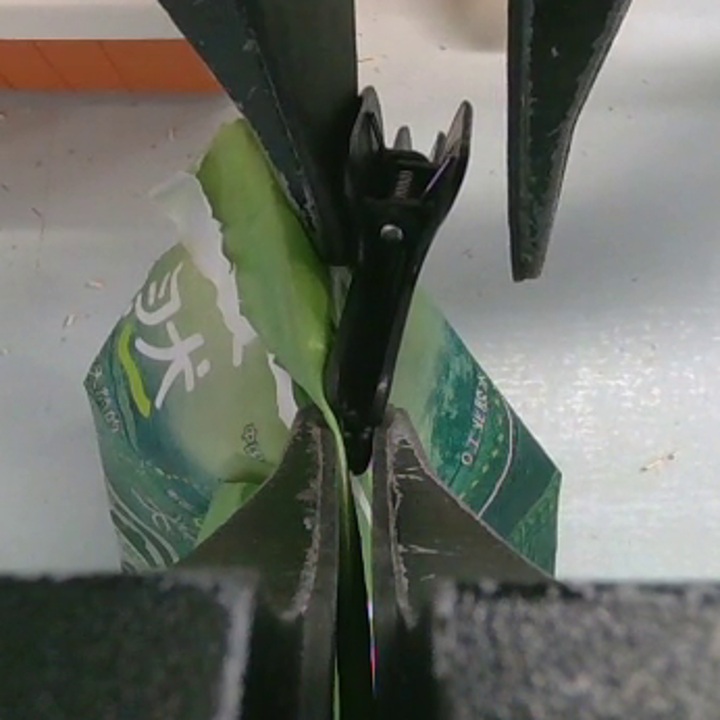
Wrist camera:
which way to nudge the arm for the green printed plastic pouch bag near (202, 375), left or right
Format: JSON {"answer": "left"}
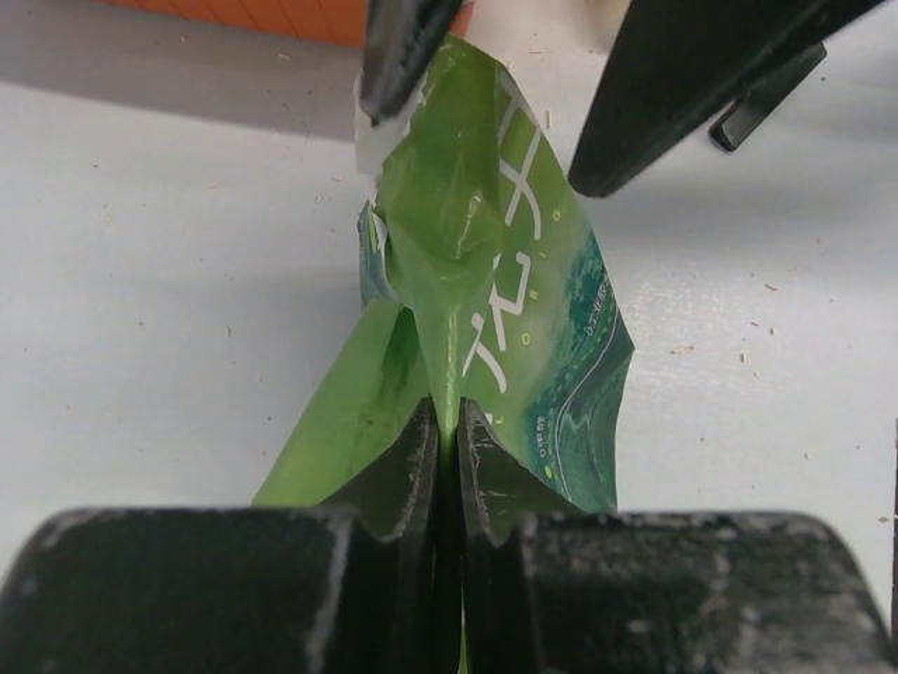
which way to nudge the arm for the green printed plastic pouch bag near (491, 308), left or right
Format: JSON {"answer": "right"}
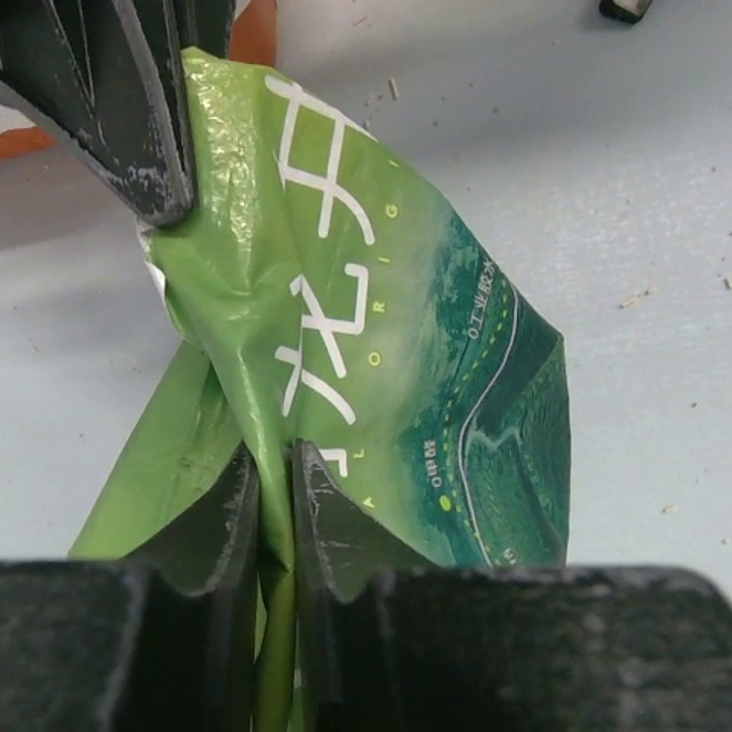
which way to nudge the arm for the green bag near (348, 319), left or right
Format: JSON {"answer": "right"}
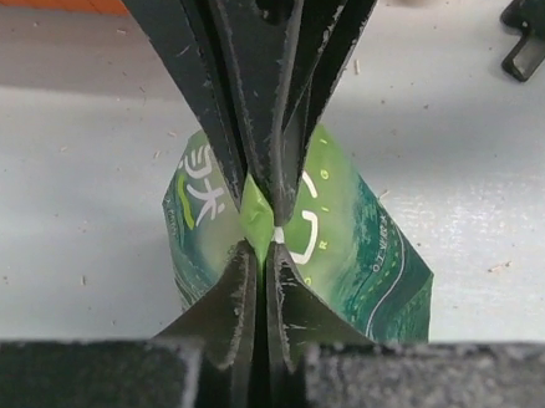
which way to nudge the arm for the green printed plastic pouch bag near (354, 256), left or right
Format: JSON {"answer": "right"}
